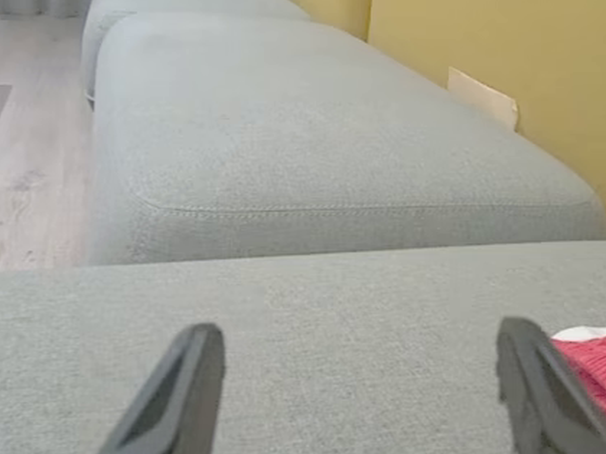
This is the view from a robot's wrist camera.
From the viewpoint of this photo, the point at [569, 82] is 939 millimeters away.
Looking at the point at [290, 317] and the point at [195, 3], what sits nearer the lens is the point at [290, 317].
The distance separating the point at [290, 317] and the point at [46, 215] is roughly 1167 millimeters.
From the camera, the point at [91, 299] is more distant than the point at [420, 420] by 96 millimeters.
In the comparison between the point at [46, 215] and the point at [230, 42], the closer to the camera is the point at [230, 42].
